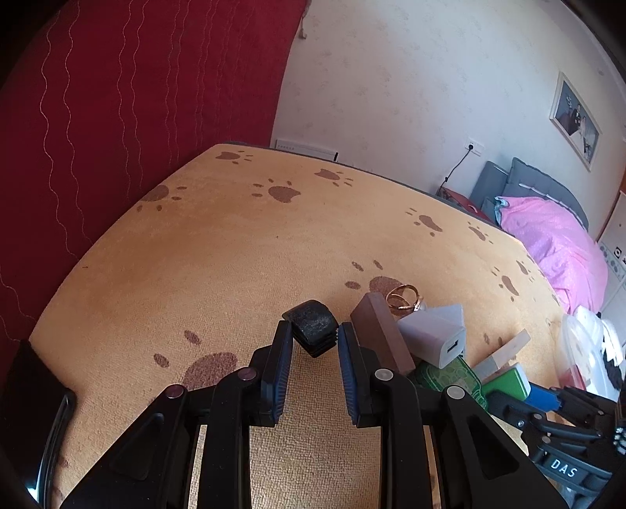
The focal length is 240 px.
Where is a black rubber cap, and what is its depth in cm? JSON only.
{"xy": [313, 324], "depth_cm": 12.2}
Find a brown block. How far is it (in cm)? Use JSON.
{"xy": [376, 331], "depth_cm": 14.1}
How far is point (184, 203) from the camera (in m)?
0.228
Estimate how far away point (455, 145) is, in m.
1.329
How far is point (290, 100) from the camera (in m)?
1.227
